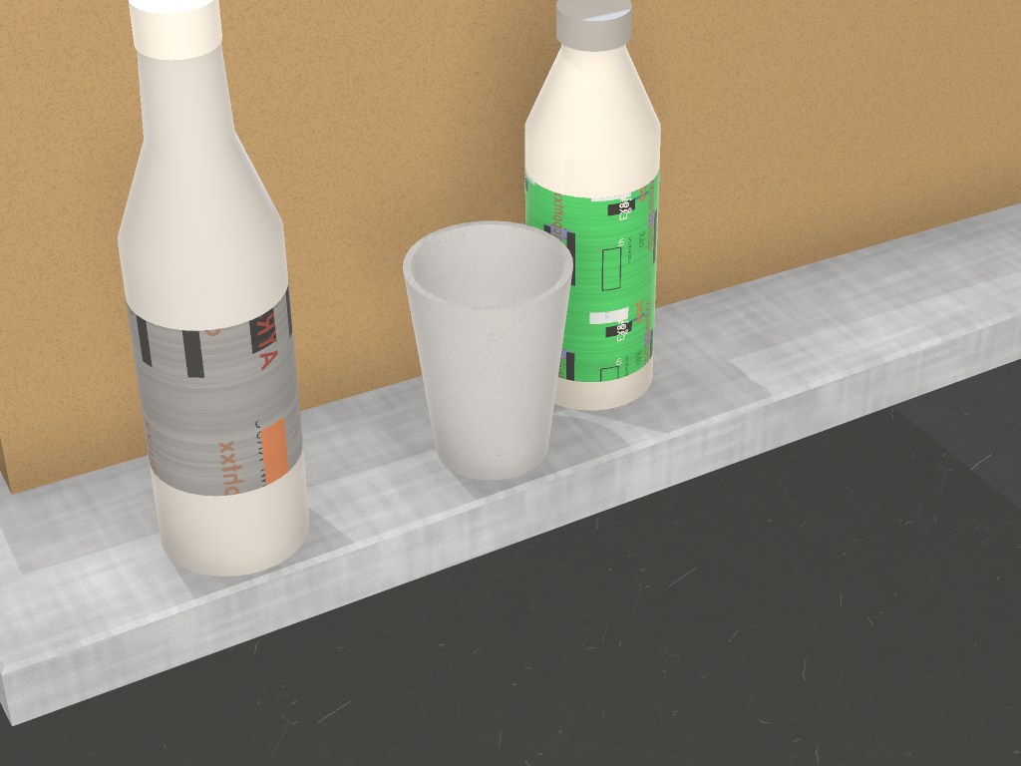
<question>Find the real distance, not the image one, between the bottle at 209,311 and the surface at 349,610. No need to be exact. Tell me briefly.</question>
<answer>4 feet or so.</answer>
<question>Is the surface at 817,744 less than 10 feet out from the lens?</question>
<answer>Yes.</answer>
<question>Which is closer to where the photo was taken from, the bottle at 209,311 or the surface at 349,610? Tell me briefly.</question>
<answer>The bottle at 209,311 sits closer.</answer>
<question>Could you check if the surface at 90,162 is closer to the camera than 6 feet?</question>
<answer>Yes.</answer>
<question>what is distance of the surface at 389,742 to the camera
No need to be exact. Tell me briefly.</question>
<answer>About 6 feet from the camera.</answer>
